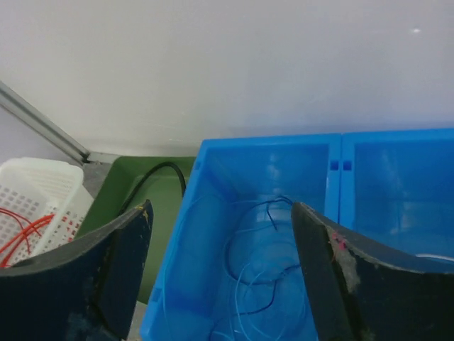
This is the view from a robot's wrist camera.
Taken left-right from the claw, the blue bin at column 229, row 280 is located 0.7 centimeters right.
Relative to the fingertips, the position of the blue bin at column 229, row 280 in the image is lower.
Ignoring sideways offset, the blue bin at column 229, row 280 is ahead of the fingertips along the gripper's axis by 3.4 centimeters.
